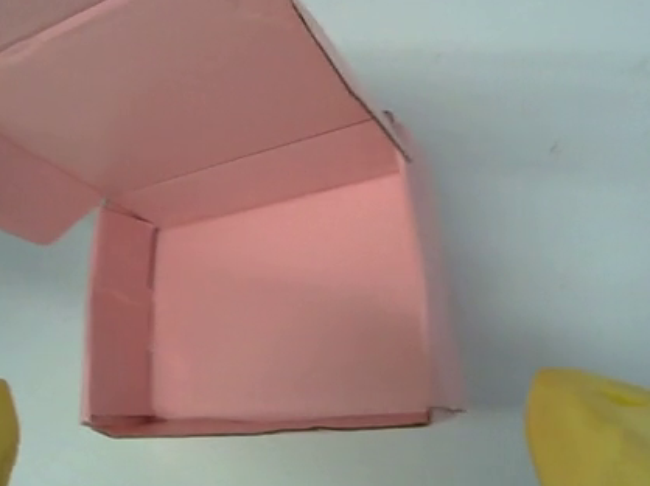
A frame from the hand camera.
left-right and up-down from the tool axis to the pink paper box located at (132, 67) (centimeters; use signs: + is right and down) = (-4.4, -1.3)
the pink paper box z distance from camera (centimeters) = 20.5
